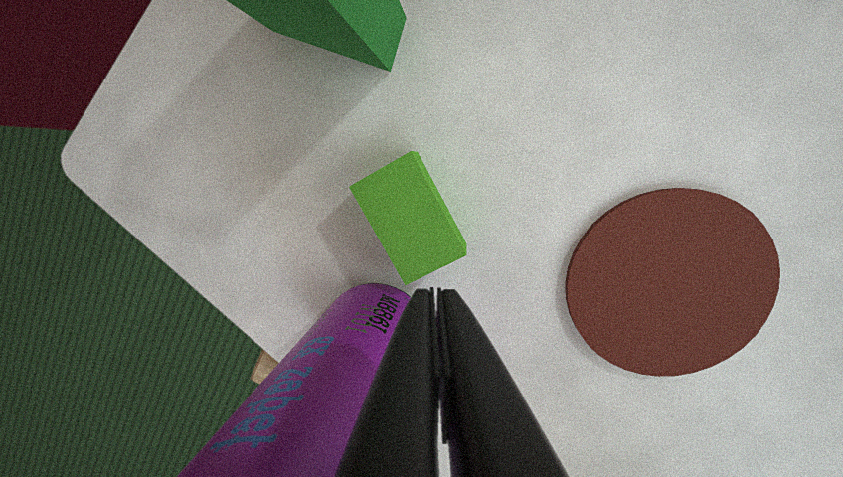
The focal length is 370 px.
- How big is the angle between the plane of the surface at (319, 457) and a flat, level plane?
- roughly 90°
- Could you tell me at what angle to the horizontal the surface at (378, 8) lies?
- roughly 90°
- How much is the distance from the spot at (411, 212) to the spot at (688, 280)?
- roughly 4.9 inches
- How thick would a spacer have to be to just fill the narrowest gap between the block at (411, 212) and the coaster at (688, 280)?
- roughly 1.9 inches
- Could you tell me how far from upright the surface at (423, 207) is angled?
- roughly 90°
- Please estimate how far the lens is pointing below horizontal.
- roughly 76°
